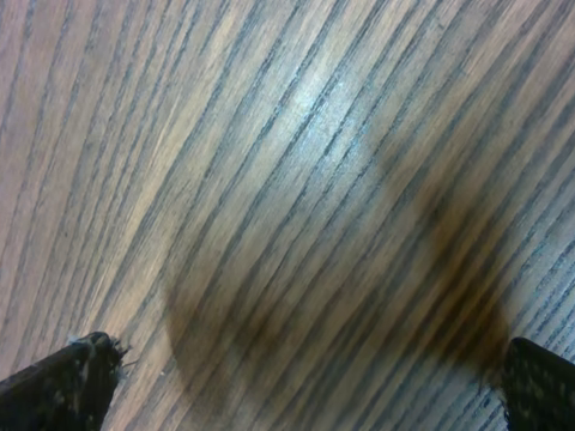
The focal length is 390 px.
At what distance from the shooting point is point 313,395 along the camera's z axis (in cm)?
11.4

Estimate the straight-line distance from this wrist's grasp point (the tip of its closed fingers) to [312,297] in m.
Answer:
0.02

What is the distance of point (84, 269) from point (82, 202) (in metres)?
0.02

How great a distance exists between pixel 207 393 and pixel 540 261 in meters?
0.10

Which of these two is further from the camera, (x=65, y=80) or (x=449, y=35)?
(x=65, y=80)

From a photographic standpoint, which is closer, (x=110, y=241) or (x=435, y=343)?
(x=435, y=343)

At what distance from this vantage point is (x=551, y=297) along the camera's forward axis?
0.301 ft

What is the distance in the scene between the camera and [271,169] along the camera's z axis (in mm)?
107

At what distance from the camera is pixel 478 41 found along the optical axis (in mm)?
88

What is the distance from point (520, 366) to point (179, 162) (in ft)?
0.33

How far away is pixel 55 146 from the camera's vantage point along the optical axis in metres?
0.12

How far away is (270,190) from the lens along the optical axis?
108 mm

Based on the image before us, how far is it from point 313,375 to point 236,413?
29 millimetres

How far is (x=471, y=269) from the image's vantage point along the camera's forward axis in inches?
3.78

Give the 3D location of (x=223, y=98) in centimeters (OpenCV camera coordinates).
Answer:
(-1.7, -3.2, 10.7)

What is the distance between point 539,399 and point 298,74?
9.3 centimetres

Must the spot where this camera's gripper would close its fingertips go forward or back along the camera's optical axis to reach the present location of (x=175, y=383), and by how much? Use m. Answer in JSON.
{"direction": "forward", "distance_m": 0.032}

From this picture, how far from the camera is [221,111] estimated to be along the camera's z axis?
0.11 metres

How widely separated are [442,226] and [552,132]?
0.110 ft

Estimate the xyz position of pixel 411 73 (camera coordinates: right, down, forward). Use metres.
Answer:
(0.031, -0.035, 0.093)

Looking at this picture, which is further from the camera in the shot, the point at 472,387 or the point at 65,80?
the point at 65,80

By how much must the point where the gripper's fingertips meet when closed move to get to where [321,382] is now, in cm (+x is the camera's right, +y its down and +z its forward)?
(0.3, 1.4, 1.8)

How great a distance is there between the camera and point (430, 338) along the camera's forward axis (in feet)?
0.33

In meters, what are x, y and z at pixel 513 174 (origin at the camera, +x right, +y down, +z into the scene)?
(0.055, -0.010, 0.090)

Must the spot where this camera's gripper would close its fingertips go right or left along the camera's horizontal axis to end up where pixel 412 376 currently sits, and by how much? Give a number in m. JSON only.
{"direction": "right", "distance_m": 0.028}
